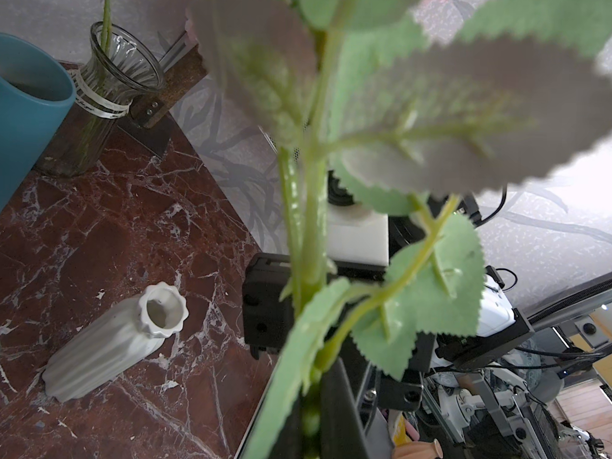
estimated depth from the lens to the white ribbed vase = 29cm.
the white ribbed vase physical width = 6cm.
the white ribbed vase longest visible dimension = 18cm.
